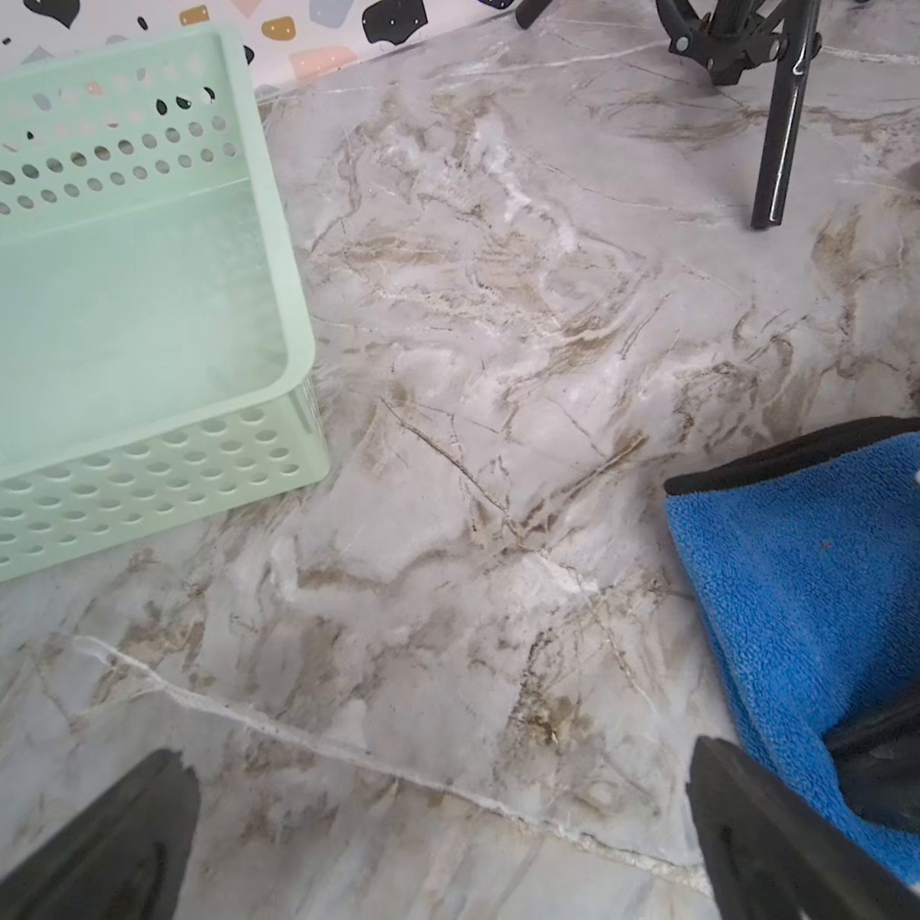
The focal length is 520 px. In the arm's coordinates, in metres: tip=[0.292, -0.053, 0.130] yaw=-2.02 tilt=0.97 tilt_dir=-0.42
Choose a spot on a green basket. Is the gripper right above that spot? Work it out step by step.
Green basket: at (14, 336)
Where the gripper would land: (458, 770)
Offset right in the picture ≈ -0.254 m
Offset up in the picture ≈ 0.209 m
Picture right, in the arm's axes = (cos(yaw), sin(yaw)) = (cos(-2.02), sin(-2.02)) = (-0.434, -0.901)
Picture up, in the arm's axes = (-sin(yaw), cos(yaw)) = (0.901, -0.434)
Move = offset right × picture right + offset up × picture up = -0.254 × (-0.434, -0.901) + 0.209 × (0.901, -0.434) = (0.299, 0.138) m
Goal = tip + move = (0.292, -0.053) + (0.299, 0.138) = (0.591, 0.085) m
Distance to move = √(0.299² + 0.138²) = 0.329 m
Lined up (within 0.02 m)? 0.329 ≥ 0.02, so no
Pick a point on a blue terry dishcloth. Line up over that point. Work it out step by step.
Blue terry dishcloth: at (837, 576)
Where the gripper would land: (458, 770)
Offset right in the picture ≈ 0.159 m
Offset up in the picture ≈ 0.066 m
Picture right, in the arm's axes = (cos(yaw), sin(yaw)) = (cos(-2.02), sin(-2.02)) = (-0.434, -0.901)
Picture up, in the arm's axes = (-sin(yaw), cos(yaw)) = (0.901, -0.434)
Move = offset right × picture right + offset up × picture up = 0.159 × (-0.434, -0.901) + 0.066 × (0.901, -0.434) = (-0.010, -0.172) m
Goal = tip + move = (0.292, -0.053) + (-0.010, -0.172) = (0.282, -0.225) m
Distance to move = √((-0.010)² + (-0.172)²) = 0.172 m
Lined up before moving (within 0.02 m)? 0.172 ≥ 0.02, so no
